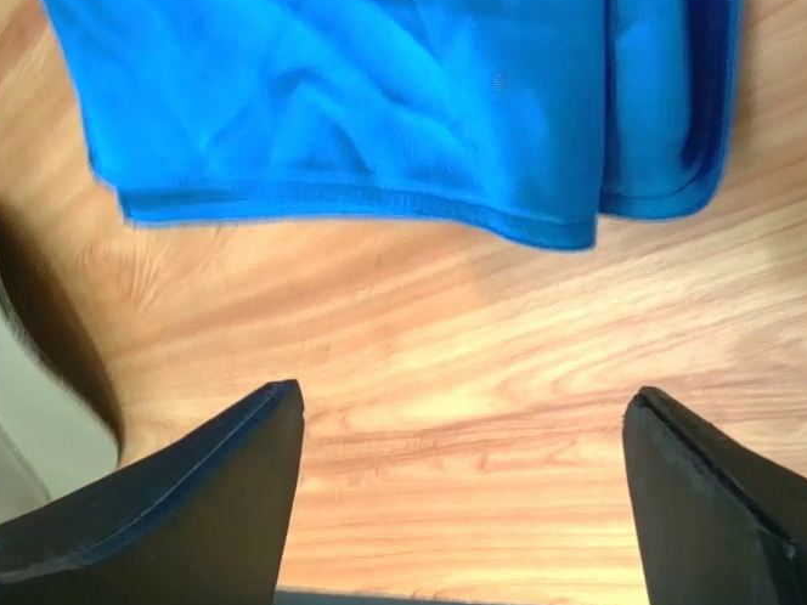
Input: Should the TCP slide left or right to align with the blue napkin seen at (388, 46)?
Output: Left.
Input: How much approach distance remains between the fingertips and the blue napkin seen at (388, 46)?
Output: 10.6 centimeters.
